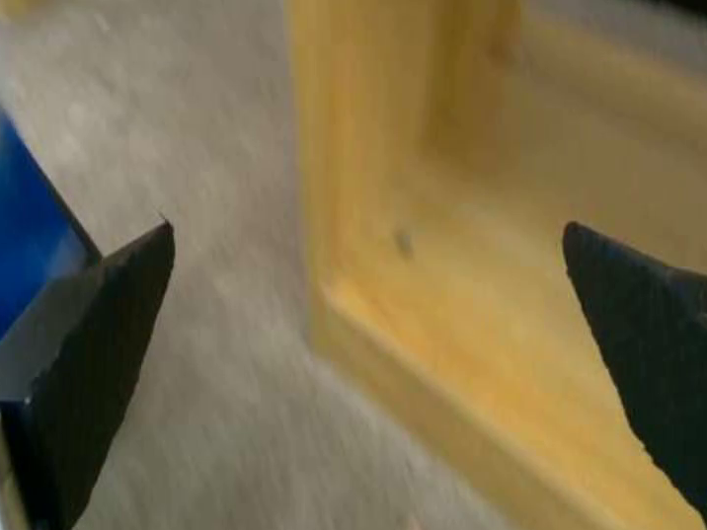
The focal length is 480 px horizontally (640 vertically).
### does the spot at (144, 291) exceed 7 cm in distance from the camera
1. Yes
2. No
1

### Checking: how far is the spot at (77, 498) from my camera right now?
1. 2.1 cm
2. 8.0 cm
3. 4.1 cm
2

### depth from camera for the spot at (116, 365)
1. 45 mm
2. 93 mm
2

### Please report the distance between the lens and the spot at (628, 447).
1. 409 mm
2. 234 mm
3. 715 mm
1

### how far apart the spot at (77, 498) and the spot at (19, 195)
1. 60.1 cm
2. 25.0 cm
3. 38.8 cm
2

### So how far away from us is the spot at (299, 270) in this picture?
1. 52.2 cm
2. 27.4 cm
1

